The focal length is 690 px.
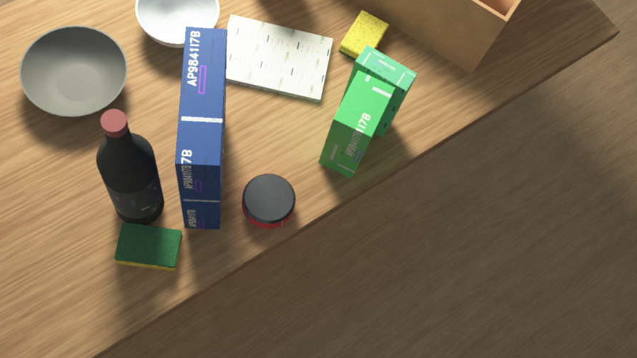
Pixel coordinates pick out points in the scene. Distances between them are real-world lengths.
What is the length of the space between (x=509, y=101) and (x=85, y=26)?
755 millimetres

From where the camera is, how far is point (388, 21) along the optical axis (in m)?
1.289

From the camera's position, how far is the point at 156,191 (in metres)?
1.008

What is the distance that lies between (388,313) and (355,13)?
0.806 m

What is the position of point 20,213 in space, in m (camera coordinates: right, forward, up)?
(-0.460, 1.070, -0.053)

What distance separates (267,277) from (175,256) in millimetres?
714

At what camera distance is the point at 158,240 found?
1.055m

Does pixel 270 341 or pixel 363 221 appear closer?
pixel 270 341

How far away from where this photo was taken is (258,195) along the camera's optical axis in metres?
1.095

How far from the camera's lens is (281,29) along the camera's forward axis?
48.80 inches

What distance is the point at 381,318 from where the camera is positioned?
174.8cm

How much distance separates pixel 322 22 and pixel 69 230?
1.876 ft

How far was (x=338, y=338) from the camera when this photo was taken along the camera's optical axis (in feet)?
5.626

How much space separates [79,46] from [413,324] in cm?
105.2

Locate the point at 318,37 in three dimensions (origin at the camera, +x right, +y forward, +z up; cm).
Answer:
(0.0, 124.4, 25.4)

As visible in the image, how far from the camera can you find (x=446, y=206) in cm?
188.4

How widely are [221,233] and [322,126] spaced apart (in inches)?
10.13

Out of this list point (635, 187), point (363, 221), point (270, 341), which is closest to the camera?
point (270, 341)

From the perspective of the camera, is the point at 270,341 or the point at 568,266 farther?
the point at 568,266

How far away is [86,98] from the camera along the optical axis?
1149 mm

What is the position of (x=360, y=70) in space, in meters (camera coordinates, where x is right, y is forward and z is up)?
(0.065, 1.064, 0.167)

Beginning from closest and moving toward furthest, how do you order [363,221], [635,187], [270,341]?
[270,341]
[363,221]
[635,187]
